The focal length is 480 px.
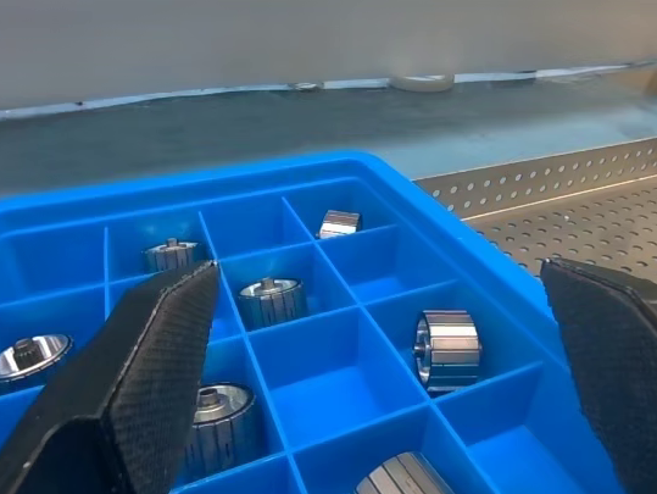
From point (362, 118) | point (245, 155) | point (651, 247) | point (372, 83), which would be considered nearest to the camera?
point (651, 247)

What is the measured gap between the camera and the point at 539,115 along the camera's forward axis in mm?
573

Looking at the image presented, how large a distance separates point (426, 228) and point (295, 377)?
9.9 cm

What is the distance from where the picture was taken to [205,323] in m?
0.093

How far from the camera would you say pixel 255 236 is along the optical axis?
0.943 feet

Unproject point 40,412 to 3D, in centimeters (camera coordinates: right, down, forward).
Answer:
(-3.6, 2.1, 5.9)

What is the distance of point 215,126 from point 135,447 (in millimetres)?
489

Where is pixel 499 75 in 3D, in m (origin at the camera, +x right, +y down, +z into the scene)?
(0.253, -0.256, 0.700)

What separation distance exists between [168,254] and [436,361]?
0.151 m

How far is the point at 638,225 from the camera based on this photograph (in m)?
0.354

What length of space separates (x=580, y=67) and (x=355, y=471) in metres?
0.793

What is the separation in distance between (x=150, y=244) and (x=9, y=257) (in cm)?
6.8

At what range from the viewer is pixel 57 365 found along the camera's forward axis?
19.6 centimetres

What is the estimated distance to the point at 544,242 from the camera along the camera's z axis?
332 millimetres

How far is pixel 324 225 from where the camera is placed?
10.80 inches

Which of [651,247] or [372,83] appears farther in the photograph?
[372,83]

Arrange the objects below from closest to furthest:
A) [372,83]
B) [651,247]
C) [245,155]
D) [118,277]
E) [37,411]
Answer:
1. [37,411]
2. [118,277]
3. [651,247]
4. [245,155]
5. [372,83]

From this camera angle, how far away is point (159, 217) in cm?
27.0

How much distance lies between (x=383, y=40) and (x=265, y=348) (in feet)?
1.724

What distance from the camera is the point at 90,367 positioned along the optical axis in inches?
2.57

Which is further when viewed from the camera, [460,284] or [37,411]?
[460,284]

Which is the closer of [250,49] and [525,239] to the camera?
[525,239]

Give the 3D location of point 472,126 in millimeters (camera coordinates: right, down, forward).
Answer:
(161, -135, 530)
